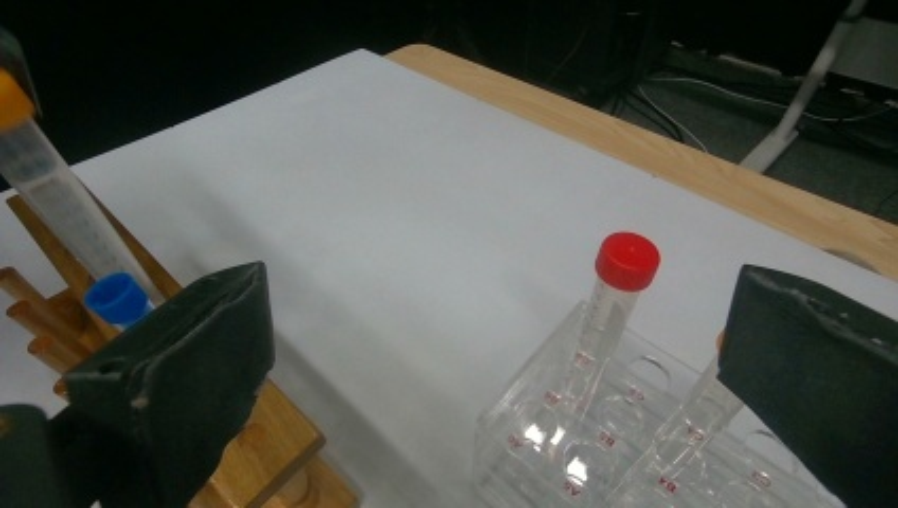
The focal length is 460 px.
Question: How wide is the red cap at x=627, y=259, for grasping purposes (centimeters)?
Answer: 2.0 cm

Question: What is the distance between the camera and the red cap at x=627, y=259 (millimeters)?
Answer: 161 mm

